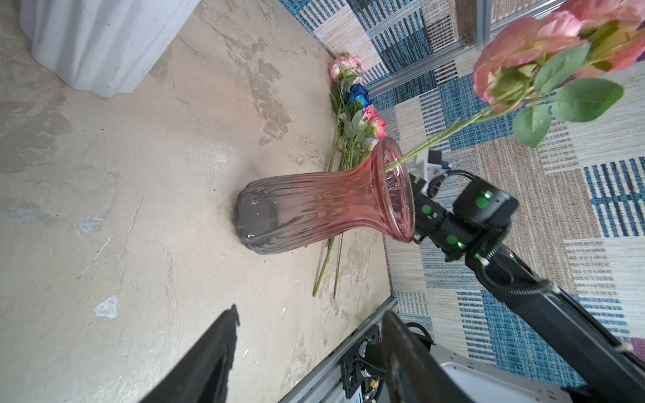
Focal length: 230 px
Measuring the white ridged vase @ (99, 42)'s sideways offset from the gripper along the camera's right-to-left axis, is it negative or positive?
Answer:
positive
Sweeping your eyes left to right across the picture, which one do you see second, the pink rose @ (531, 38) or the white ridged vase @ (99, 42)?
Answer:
the pink rose
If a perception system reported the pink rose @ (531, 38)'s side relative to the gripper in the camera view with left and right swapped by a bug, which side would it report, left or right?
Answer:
left
